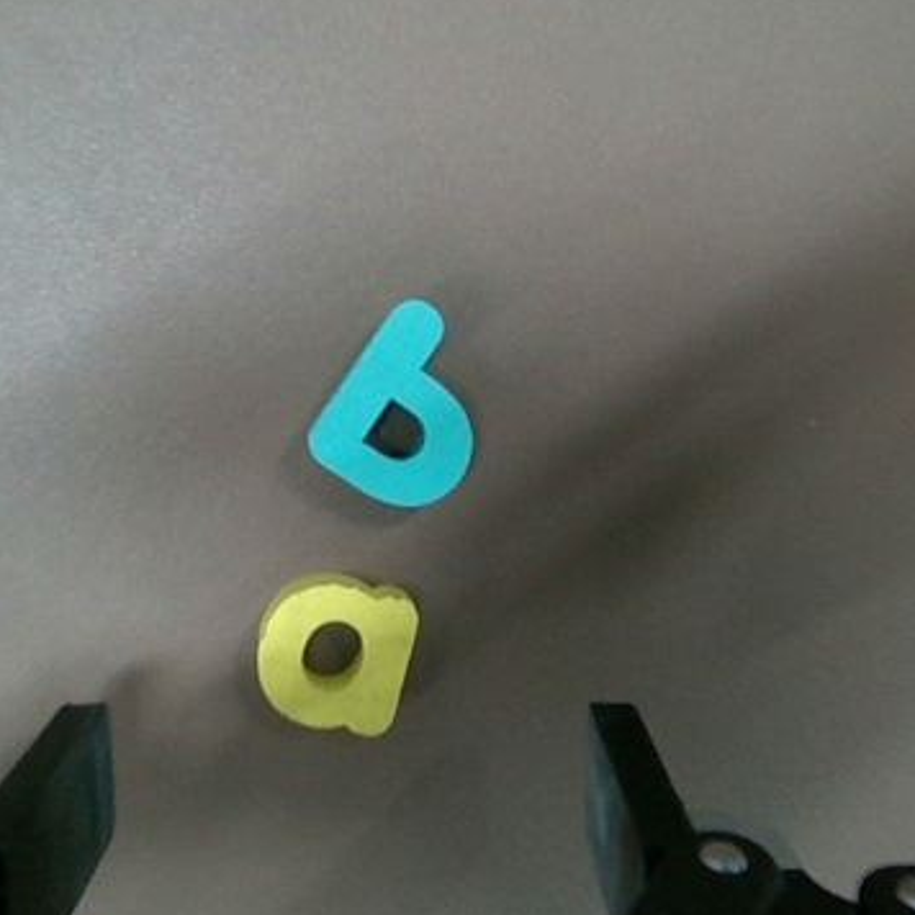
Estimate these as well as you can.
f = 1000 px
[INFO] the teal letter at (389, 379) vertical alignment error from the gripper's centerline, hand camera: 5.9cm up
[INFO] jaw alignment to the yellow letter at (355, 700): 0.1cm right; 0.5cm up
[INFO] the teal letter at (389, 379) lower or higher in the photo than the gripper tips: higher
